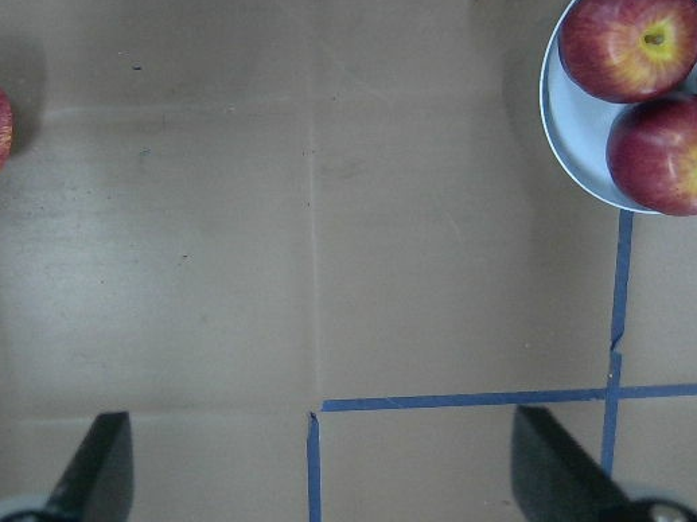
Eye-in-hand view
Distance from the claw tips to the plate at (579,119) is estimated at 35.9 centimetres.
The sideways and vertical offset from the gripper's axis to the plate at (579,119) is 19.9 centimetres to the right and 8.6 centimetres up.
